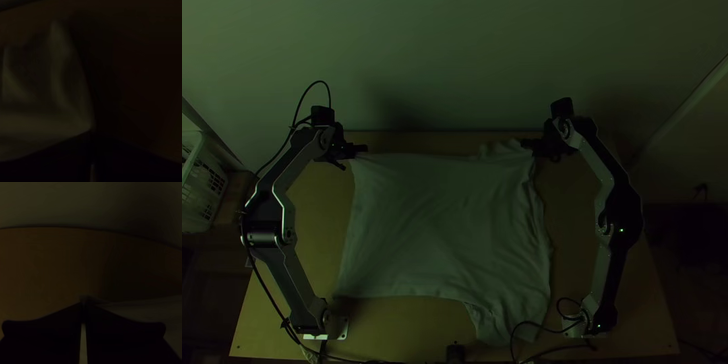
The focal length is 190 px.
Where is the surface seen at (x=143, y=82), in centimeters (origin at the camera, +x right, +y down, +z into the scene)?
(4.9, -0.8, 17.7)

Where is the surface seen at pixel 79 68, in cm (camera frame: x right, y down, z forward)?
(-0.9, -1.9, 16.2)

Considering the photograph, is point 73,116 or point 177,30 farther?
point 177,30

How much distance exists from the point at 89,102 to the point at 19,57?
7.9 centimetres

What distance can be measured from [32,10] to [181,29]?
17.6 cm

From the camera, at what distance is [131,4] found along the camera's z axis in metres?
0.190

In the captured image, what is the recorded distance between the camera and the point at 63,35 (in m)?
0.173

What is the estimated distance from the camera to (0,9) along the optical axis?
0.263m

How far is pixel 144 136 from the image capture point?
16.9cm

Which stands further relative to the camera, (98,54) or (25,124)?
(98,54)

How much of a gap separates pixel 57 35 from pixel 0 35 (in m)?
0.106

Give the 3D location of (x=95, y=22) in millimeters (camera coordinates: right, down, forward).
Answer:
(5, -72, 196)

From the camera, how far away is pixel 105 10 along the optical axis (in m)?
0.196

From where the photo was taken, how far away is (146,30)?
0.182 meters

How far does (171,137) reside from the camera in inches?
6.43

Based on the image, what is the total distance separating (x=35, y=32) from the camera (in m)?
0.213

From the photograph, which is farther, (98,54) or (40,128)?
(98,54)

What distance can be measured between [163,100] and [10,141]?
0.149m

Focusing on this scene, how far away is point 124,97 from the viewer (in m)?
0.179

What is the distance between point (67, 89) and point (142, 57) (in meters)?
0.079

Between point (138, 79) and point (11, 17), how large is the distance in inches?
6.99
